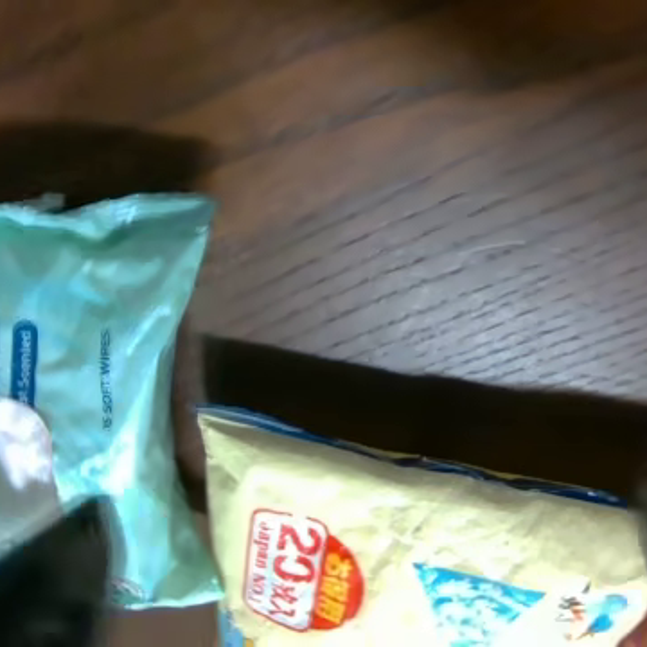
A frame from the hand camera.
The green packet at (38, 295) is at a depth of 11.9 cm.
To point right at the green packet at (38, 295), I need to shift 6.7 cm to the left and 2.6 cm up.
